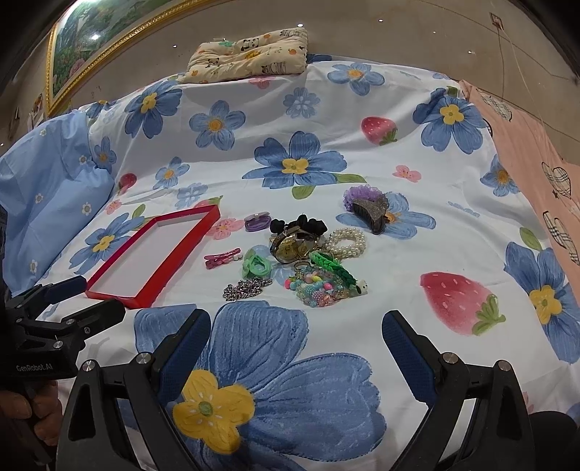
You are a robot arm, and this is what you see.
[request] Give me the depth of the spot at pixel (385, 229). Use cm.
[reply] ~34.5 cm
[request] camera to the spot at pixel (185, 415) distance pls
Use cm.
[reply] ~13.6 cm
[request] Can you measure the spot at pixel (195, 118) to the spot at pixel (385, 229)? Use cm.
[reply] ~65.1 cm
[request] What's the depth to the spot at pixel (242, 400)? Use cm.
[reply] ~15.2 cm
[request] How far apart are the spot at pixel (195, 169) and the spot at pixel (185, 415) in real space, point to point? Use cm.
[reply] ~68.1 cm
[request] which one closer to camera, the spot at pixel (348, 239) or the spot at pixel (195, 118)?
[reply] the spot at pixel (348, 239)
[request] Which of the two, the spot at pixel (482, 217) or the spot at pixel (195, 169), is further from the camera?
[reply] the spot at pixel (195, 169)
[request] The spot at pixel (348, 239) to the spot at pixel (242, 400), how far? Use cm.
[reply] ~26.5 cm
